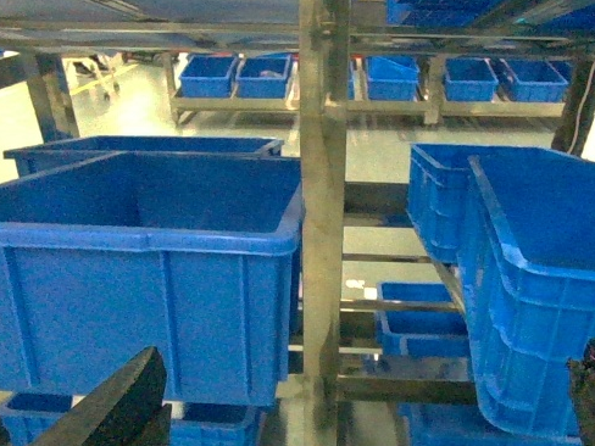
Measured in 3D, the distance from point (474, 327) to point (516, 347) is 7 inches.
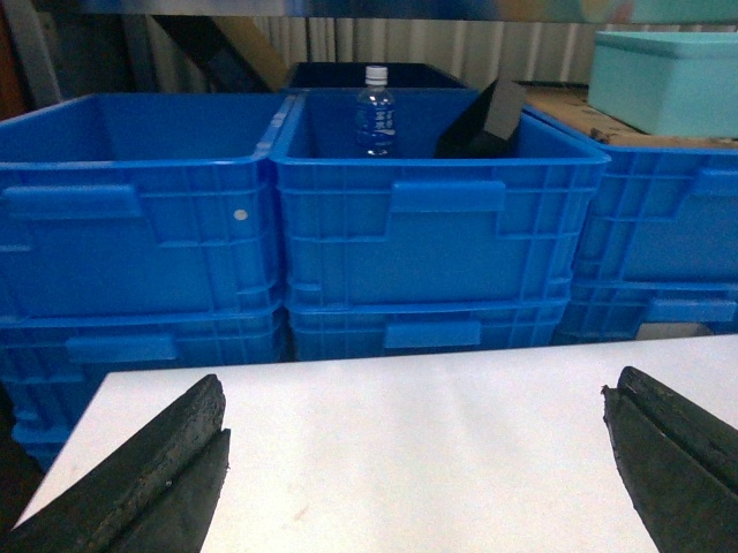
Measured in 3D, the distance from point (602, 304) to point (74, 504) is 23 inches.
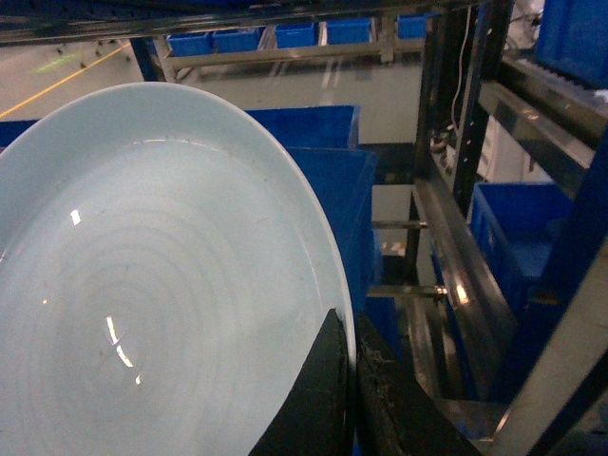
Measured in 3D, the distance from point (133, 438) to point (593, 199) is 9 inches.
